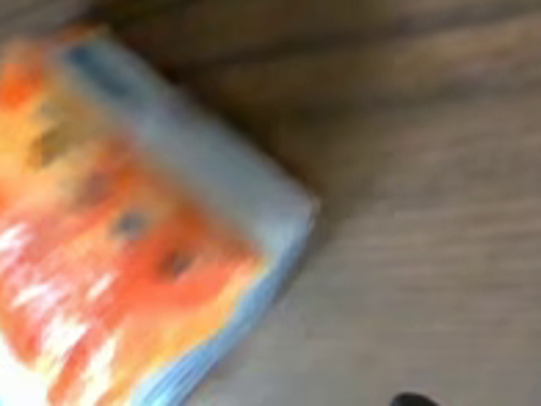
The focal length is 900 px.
1. Can you tell how far point column 263, row 106 is from the camera?
Options: 80mm | 143mm | 256mm | 458mm
143mm
2. What distance is point column 211, row 371 from the camera at?
Options: 61mm | 169mm | 283mm | 102mm
169mm
3. More than 310mm between the camera and point column 376, row 274?
Options: Yes | No
No
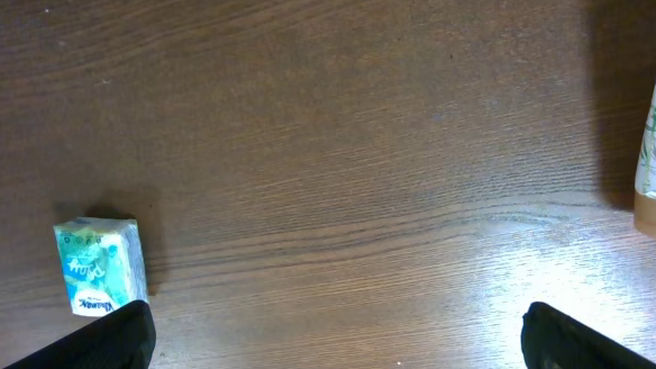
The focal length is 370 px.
4. Can you tell how far point column 401, row 249 is from the camera?
Options: 268mm | 587mm
268mm
5. What distance is point column 61, row 309 from the camera at?
Options: 221mm | 110mm | 156mm | 315mm
315mm
6. More than 700mm between the camera and point column 623, row 340?
Options: No | Yes
No
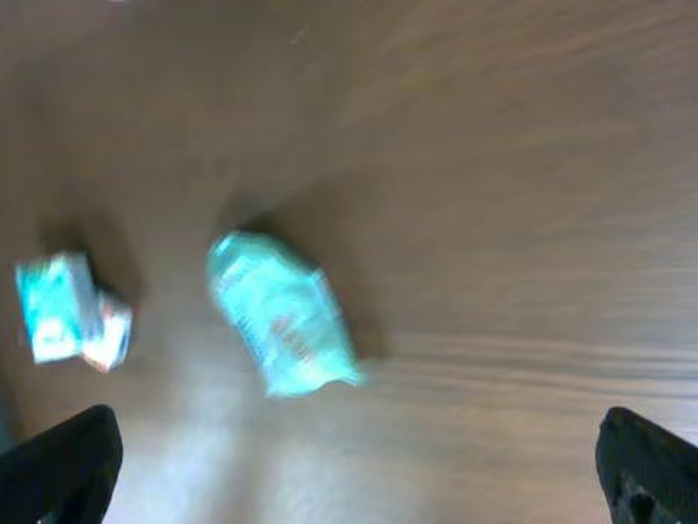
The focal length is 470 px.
7. Can you tell how far point column 403, row 133 is from the camera?
Options: 433mm | 262mm | 1189mm | 718mm
262mm
8. What distance is point column 642, row 45 from the camera at?
Options: 205mm | 97mm
205mm
9. More than 60mm between the camera and point column 653, row 467?
Options: No | Yes
Yes
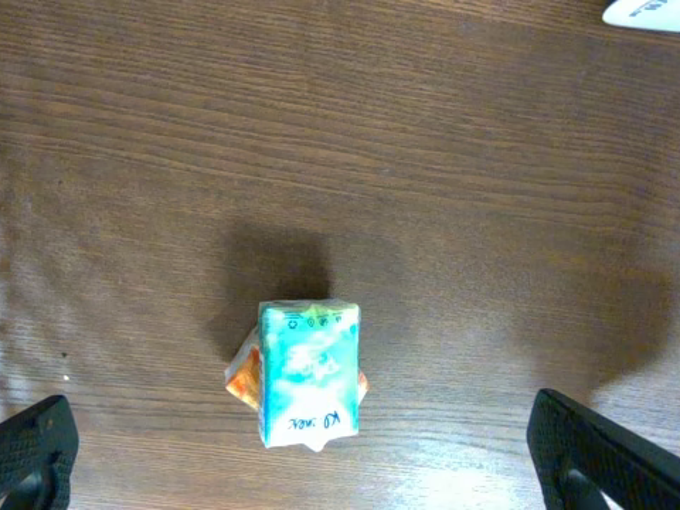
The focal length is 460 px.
10. Can you tell how far point column 67, row 299 is from the camera?
Options: 380mm | 546mm | 784mm | 265mm
265mm
11. What distance is point column 272, row 152 from the camera at?
Options: 534mm | 260mm | 1097mm | 2252mm
260mm
12. More than 530mm between the camera and point column 649, row 72?
Options: Yes | No
No
